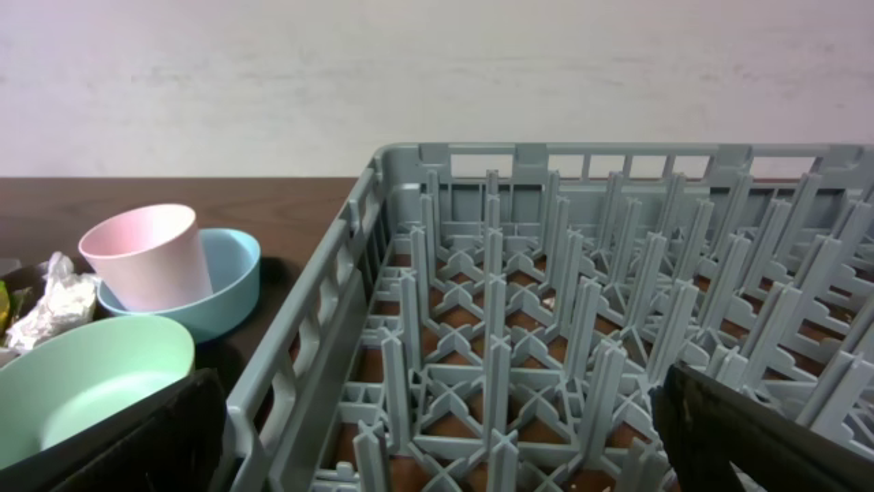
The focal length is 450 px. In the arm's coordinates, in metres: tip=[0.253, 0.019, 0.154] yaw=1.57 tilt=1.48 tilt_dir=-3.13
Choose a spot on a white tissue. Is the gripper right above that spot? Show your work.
White tissue: at (62, 312)
Where the gripper would land: below the image
Offset right in the image ≈ -0.306 m
Offset up in the image ≈ 0.209 m
Image right, in the arm's axes = (cos(yaw), sin(yaw)) = (cos(1.57), sin(1.57)) = (0.001, 1.000)
Image up, in the arm's axes = (-sin(yaw), cos(yaw)) = (-1.000, 0.001)
Move = offset right × image right + offset up × image up = -0.306 × (0.001, 1.000) + 0.209 × (-1.000, 0.001) = (-0.209, -0.306) m
Goal = tip + move = (0.253, 0.019) + (-0.209, -0.306) = (0.044, -0.287) m
Length of the move = √((-0.209)² + (-0.306)²) = 0.371 m
Lined up (within 0.02 m)? 0.371 ≥ 0.02, so no
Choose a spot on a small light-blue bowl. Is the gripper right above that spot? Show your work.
Small light-blue bowl: at (210, 316)
Where the gripper would land: below the image
Offset right in the image ≈ -0.178 m
Offset up in the image ≈ 0.197 m
Image right, in the arm's axes = (cos(yaw), sin(yaw)) = (cos(1.57), sin(1.57)) = (0.001, 1.000)
Image up, in the arm's axes = (-sin(yaw), cos(yaw)) = (-1.000, 0.001)
Move = offset right × image right + offset up × image up = -0.178 × (0.001, 1.000) + 0.197 × (-1.000, 0.001) = (-0.197, -0.178) m
Goal = tip + move = (0.253, 0.019) + (-0.197, -0.178) = (0.056, -0.159) m
Length of the move = √((-0.197)² + (-0.178)²) = 0.266 m
Lined up (within 0.02 m)? 0.266 ≥ 0.02, so no
